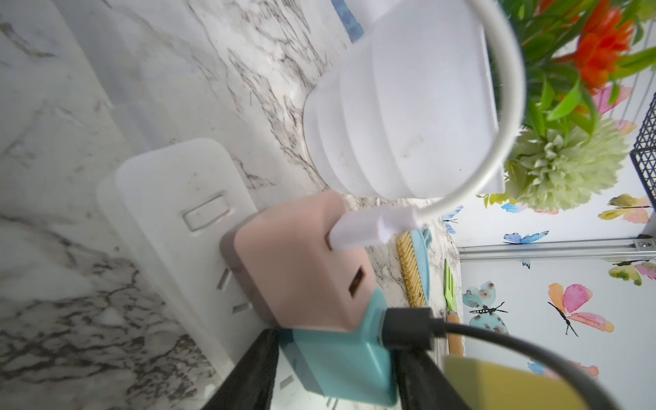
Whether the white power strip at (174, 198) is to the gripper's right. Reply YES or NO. NO
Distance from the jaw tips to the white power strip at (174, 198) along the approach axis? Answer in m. 0.025 meters
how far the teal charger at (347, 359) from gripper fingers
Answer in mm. 16 millimeters
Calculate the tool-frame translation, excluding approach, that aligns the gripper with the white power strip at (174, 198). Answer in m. left 0.065 meters, then up 0.048 meters
